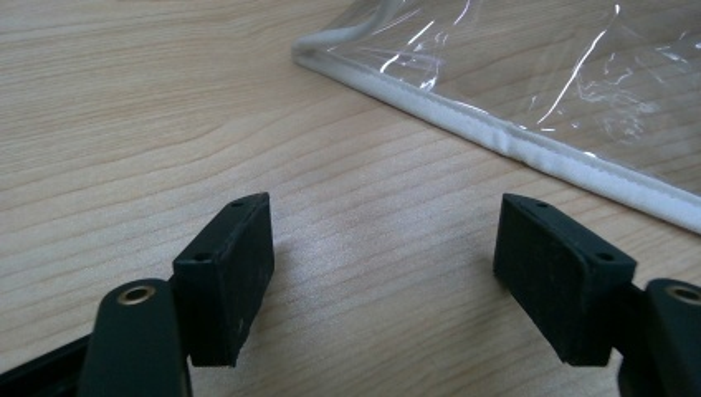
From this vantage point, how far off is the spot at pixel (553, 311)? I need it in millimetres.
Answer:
82 millimetres
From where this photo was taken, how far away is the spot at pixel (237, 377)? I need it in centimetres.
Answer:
10.9 centimetres
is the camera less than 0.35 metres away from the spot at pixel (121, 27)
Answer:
yes
